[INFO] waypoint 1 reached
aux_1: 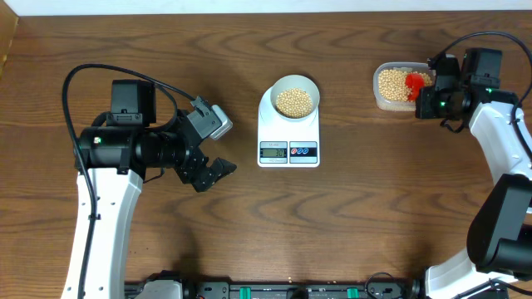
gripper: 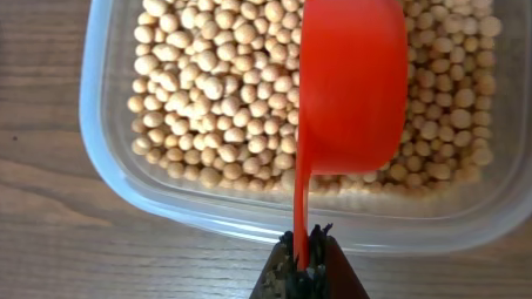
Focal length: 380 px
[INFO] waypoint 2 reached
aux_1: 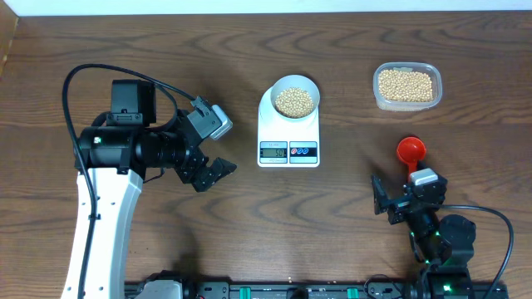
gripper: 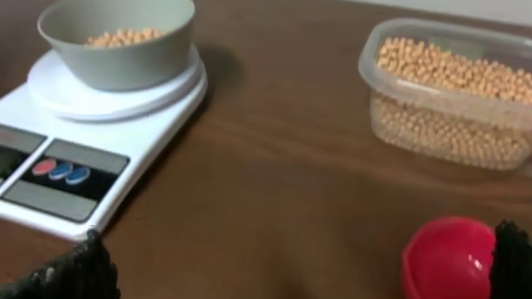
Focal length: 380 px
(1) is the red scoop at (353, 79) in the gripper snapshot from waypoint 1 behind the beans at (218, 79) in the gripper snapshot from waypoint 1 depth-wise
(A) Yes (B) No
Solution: (B) No
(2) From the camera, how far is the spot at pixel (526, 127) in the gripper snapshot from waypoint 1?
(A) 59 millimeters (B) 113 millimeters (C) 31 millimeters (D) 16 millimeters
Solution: (B) 113 millimeters
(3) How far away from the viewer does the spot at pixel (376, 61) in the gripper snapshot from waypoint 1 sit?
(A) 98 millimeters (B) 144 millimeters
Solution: (A) 98 millimeters
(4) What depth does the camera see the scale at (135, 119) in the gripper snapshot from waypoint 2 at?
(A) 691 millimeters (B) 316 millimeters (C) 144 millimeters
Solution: (B) 316 millimeters
